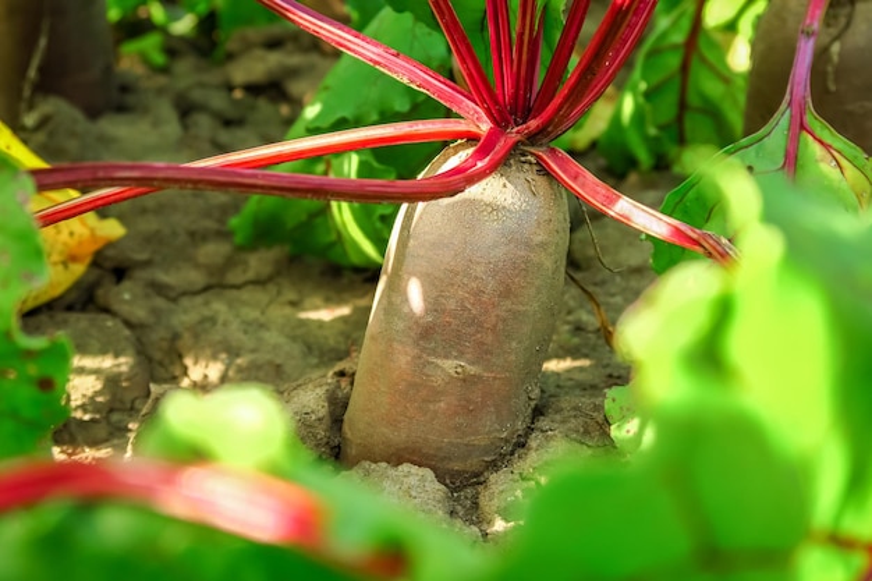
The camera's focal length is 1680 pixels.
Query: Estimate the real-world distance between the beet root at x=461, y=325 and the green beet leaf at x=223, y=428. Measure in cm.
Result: Roughly 20.4 cm.
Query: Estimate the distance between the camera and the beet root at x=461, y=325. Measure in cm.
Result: Roughly 59.1 cm.
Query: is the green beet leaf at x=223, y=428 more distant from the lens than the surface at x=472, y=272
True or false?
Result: False.
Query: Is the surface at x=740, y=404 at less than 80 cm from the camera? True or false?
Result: True.
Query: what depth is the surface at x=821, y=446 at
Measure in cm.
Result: Roughly 39.8 cm.
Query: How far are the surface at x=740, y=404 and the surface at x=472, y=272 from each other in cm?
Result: Roughly 21.2 cm.
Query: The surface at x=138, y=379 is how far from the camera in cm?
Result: Roughly 70.4 cm.
